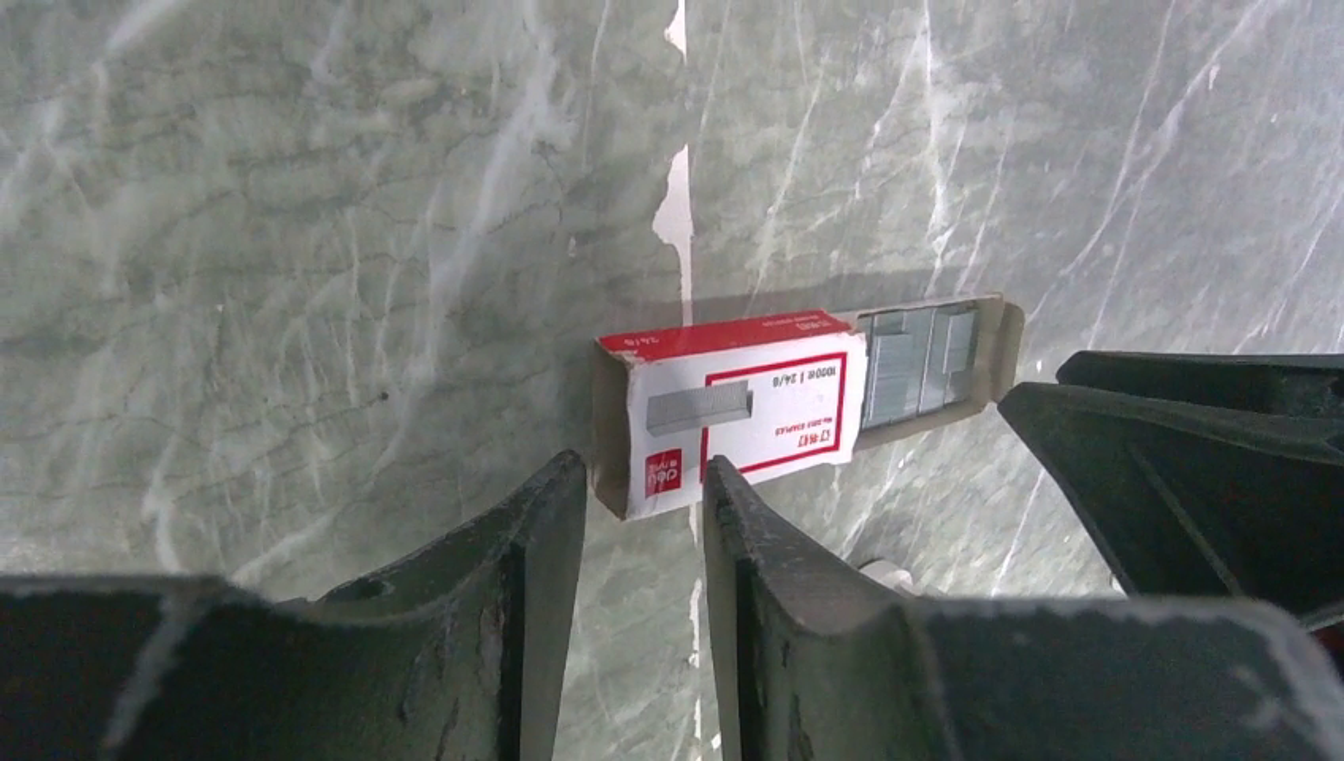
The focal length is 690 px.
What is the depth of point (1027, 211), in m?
0.229
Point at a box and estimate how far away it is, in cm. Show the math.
Position in the image: (782, 392)
Edge pixels: (796, 312), (815, 463)
Size in the image = √((815 - 796)² + (463 - 312)²) = 152 px
True size ≈ 3.9 cm
Distance = focal length · true size / size in the image = 690 · 3.9 / 152 = 17.7 cm
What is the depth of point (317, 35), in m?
0.108
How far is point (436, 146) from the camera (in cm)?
12.2
